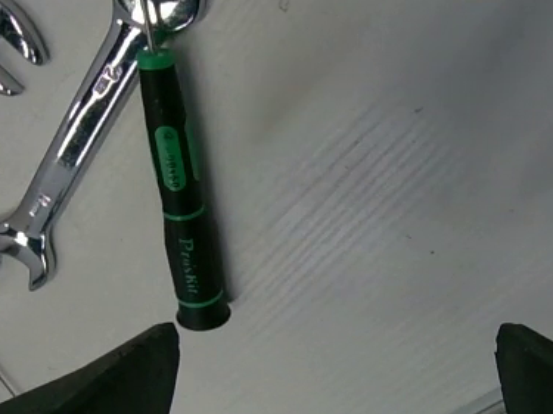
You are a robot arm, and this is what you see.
Which side of the photo is the silver open-end wrench @ x=18, y=236 not on, right or left?
Answer: Right.
Should I advise someone starting from the black-and-green screwdriver @ x=195, y=273 to search to the right in the image for the silver open-end wrench @ x=18, y=236?
Answer: No.
If a wipe transition reveals the image starting from the right edge, is the gripper revealed after or before the black-and-green screwdriver @ x=195, y=273?
Answer: Before.
